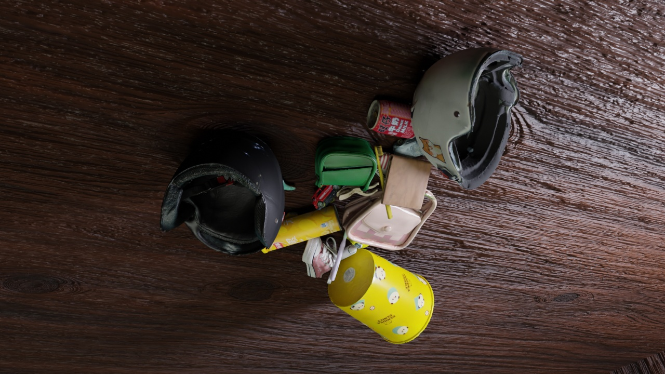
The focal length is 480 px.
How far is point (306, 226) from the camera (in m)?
1.192
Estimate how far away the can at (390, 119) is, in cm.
95.9
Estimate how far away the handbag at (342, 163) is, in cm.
104.7
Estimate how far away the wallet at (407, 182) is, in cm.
106.9
